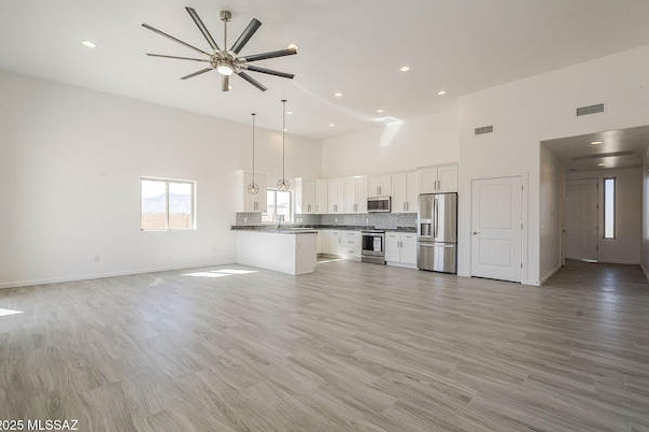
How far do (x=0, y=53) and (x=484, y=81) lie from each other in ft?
26.5

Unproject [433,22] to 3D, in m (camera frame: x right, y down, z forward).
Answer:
(1.42, -2.53, 3.98)

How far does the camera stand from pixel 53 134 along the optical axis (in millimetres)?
5836

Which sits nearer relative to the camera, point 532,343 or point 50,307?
point 532,343

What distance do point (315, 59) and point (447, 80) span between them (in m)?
2.53

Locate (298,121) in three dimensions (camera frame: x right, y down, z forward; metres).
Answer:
(-0.70, -2.57, 8.39)

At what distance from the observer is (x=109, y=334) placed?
329 cm

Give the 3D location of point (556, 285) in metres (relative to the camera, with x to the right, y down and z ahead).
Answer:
(4.35, 1.30, 5.67)

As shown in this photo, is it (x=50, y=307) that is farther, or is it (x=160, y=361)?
(x=50, y=307)

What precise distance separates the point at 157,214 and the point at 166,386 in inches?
230

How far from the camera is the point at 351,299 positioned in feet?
15.4

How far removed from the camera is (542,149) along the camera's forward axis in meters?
5.66

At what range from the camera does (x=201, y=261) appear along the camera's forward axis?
7.80 meters

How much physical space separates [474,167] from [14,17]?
756cm

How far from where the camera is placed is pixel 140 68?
5.30 m

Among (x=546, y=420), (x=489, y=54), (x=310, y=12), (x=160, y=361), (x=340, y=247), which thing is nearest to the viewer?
(x=546, y=420)

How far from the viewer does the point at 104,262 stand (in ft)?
20.9

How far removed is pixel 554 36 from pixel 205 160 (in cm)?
731

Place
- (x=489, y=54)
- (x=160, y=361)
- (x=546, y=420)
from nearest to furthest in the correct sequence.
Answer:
(x=546, y=420) → (x=160, y=361) → (x=489, y=54)

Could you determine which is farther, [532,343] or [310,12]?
[310,12]

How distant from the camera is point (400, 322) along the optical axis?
360cm

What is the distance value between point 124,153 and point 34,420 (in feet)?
19.5

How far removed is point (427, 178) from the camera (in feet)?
24.3
